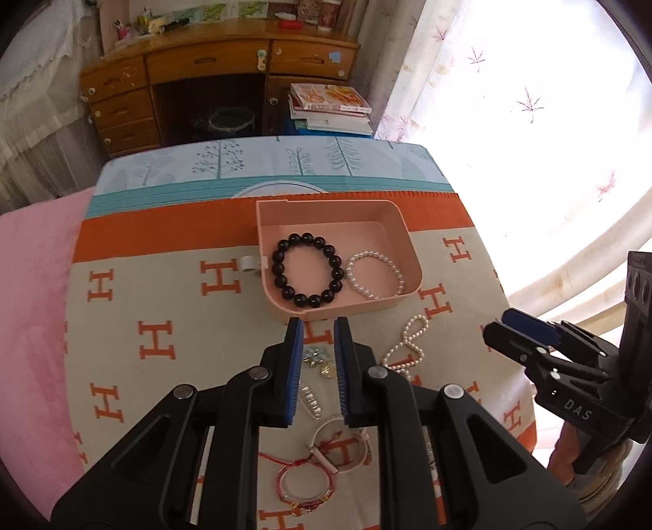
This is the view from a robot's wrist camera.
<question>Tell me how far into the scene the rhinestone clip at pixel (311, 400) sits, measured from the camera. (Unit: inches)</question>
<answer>9.9 inches</answer>
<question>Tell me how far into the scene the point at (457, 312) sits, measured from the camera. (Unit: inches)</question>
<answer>13.3 inches</answer>
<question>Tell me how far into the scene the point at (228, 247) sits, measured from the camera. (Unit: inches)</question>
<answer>12.7 inches</answer>
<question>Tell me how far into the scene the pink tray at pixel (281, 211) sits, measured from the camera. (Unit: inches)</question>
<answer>12.7 inches</answer>
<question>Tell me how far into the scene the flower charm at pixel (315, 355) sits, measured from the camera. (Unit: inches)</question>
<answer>10.9 inches</answer>
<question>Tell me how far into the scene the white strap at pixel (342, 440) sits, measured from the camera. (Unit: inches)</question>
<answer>9.1 inches</answer>
